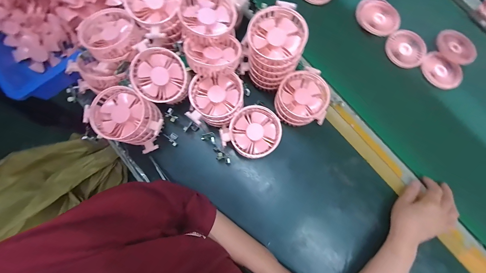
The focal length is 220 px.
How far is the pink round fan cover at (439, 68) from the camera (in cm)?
51.3
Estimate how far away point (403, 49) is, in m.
0.509
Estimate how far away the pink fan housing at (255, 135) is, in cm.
41.9
